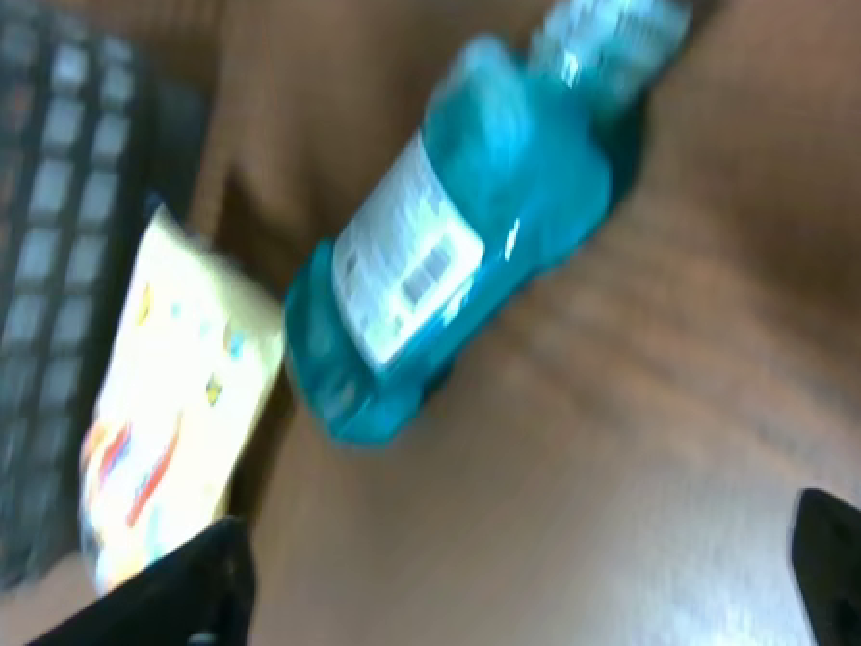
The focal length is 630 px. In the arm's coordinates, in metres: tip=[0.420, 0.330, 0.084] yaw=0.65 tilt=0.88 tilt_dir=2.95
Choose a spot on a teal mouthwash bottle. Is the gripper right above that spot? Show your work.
Teal mouthwash bottle: pixel (490, 201)
Going straight down, the gripper lands at: (720, 514)
Gap right in the picture ~ -0.047 m
Gap up in the picture ~ 0.086 m
Picture right, in the arm's axes = (cos(yaw), sin(yaw)) = (cos(0.65), sin(0.65)) = (0.796, 0.605)
Picture up, in the arm's axes = (-sin(yaw), cos(yaw)) = (-0.605, 0.796)
Move = gap right * picture right + gap up * picture up = -0.047 * (0.796, 0.605) + 0.086 * (-0.605, 0.796) = (-0.089, 0.040) m
New position = tip + move = (0.420, 0.330) + (-0.089, 0.040) = (0.331, 0.370) m
Length of the move = sqrt((-0.089)**2 + 0.040**2) = 0.098 m
Lined up (within 0.02 m)? 0.098 >= 0.02, so no
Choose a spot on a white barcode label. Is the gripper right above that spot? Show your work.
White barcode label: pixel (407, 249)
Going straight down, the gripper lands at: (720, 514)
Gap right in the picture ~ -0.077 m
Gap up in the picture ~ 0.077 m
Picture right, in the arm's axes = (cos(yaw), sin(yaw)) = (cos(0.65), sin(0.65)) = (0.796, 0.605)
Picture up, in the arm's axes = (-sin(yaw), cos(yaw)) = (-0.605, 0.796)
Move = gap right * picture right + gap up * picture up = -0.077 * (0.796, 0.605) + 0.077 * (-0.605, 0.796) = (-0.108, 0.015) m
New position = tip + move = (0.420, 0.330) + (-0.108, 0.015) = (0.312, 0.345) m
Length of the move = sqrt((-0.108)**2 + 0.015**2) = 0.109 m
Lined up (within 0.02 m)? 0.109 >= 0.02, so no
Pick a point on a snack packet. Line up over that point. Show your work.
Snack packet: pixel (203, 336)
Going straight down, the gripper lands at: (720, 514)
Gap right in the picture ~ -0.218 m
Gap up in the picture ~ 0.067 m
Picture right, in the arm's axes = (cos(yaw), sin(yaw)) = (cos(0.65), sin(0.65)) = (0.796, 0.605)
Picture up, in the arm's axes = (-sin(yaw), cos(yaw)) = (-0.605, 0.796)
Move = gap right * picture right + gap up * picture up = -0.218 * (0.796, 0.605) + 0.067 * (-0.605, 0.796) = (-0.214, -0.079) m
New position = tip + move = (0.420, 0.330) + (-0.214, -0.079) = (0.206, 0.251) m
Length of the move = sqrt((-0.214)**2 + (-0.079)**2) = 0.228 m
Lined up before the move (within 0.02 m)? 0.228 >= 0.02, so no
